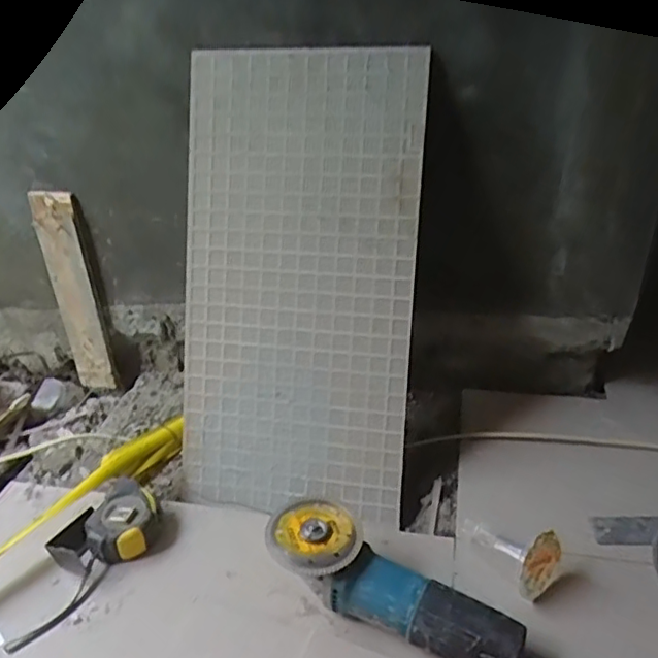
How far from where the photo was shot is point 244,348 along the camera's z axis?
2.652 feet

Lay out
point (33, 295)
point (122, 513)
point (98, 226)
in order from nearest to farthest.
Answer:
1. point (122, 513)
2. point (98, 226)
3. point (33, 295)

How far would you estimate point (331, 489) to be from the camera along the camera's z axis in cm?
80.7

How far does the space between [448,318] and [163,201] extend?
442mm

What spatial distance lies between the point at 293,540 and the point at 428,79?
53.6 cm

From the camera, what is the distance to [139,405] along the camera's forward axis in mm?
1032

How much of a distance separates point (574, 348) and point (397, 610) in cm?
46.8

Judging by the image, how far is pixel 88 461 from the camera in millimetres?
922

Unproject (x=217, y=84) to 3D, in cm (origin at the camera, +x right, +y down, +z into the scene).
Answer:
(-13.9, -30.4, 77.7)

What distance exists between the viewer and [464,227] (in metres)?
0.863

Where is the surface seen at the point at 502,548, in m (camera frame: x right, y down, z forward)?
(0.193, 0.244, 0.697)

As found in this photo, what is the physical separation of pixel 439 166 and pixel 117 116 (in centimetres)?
44.1

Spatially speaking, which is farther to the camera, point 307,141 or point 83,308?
point 83,308

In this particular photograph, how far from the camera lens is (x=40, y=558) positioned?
72.1 cm

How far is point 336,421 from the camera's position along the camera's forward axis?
79.7 centimetres

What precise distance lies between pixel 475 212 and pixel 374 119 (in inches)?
7.61

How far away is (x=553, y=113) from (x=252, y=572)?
61.7cm

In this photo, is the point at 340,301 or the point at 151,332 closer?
the point at 340,301

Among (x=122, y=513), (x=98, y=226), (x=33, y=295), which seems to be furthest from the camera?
(x=33, y=295)

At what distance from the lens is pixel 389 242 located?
0.757 m

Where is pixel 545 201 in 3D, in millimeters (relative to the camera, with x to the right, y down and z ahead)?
(273, -161, 792)

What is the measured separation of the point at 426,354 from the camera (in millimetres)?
974
